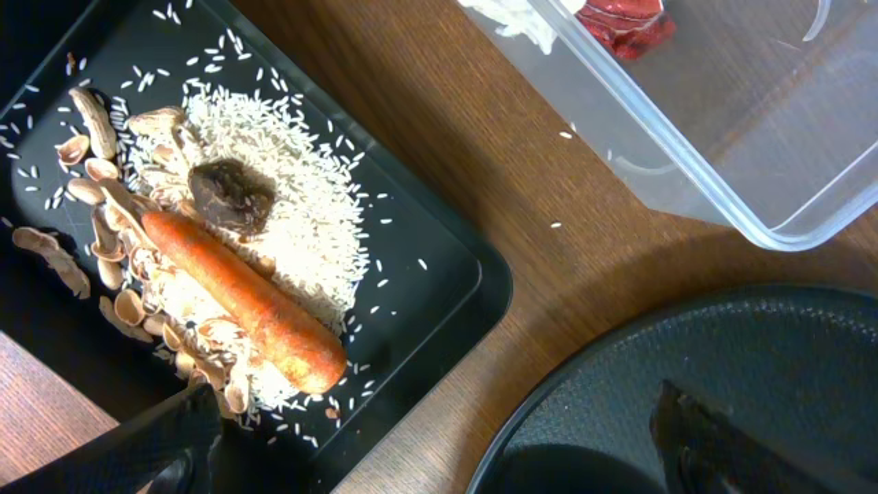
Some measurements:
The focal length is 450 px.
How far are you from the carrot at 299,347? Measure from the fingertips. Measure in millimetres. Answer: approximately 146 mm
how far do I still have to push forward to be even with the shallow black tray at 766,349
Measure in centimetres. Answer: approximately 13.9 cm
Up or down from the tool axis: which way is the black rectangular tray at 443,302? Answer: down
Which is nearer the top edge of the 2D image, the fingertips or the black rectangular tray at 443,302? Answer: the black rectangular tray at 443,302
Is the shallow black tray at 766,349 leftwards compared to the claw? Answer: nope
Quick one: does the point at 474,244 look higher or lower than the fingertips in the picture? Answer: higher
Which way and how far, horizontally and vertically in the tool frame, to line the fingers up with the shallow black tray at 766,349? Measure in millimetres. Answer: right: 194 mm, then down: 97 mm
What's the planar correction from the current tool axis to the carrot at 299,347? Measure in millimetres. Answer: left: 70 mm, then down: 70 mm
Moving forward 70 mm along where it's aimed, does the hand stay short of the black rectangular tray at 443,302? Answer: yep
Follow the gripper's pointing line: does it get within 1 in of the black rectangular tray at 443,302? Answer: nope
